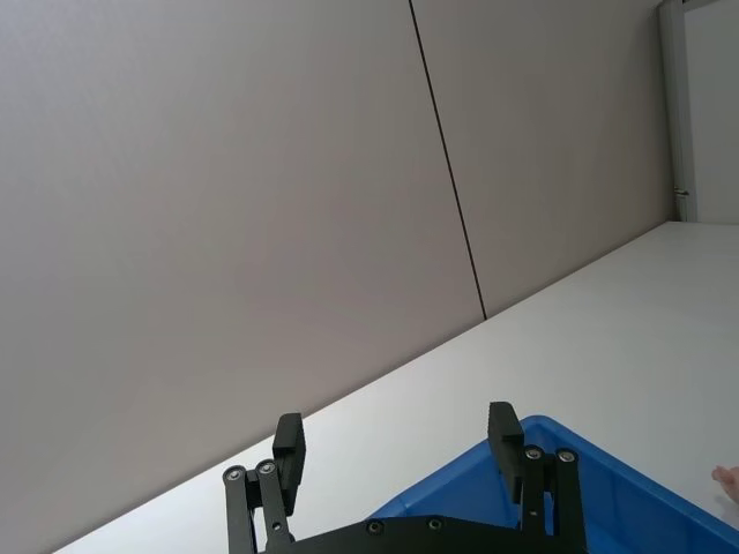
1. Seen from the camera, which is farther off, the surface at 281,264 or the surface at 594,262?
surface at 594,262
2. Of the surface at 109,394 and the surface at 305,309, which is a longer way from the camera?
surface at 305,309
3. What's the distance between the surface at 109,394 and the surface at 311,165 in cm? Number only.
31.2
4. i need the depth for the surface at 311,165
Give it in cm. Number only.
50.9
